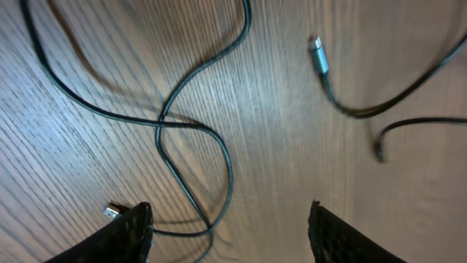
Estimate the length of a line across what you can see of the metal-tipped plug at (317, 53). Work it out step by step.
Physical size: about 3.2 cm
Edges: (313, 36), (322, 74)
Size in pixels = sqrt((322 - 313)^2 + (74 - 36)^2) = 39 px
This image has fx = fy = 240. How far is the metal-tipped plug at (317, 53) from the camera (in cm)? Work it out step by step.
Distance from the camera = focal length * physical size / size in pixels = 240 * 3.2 / 39 = 19.7 cm
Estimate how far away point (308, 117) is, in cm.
23.0
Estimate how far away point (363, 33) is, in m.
0.20
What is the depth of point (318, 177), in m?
0.27
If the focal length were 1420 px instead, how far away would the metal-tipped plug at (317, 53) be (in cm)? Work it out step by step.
Distance from the camera = focal length * physical size / size in pixels = 1420 * 3.2 / 39 = 116.5 cm
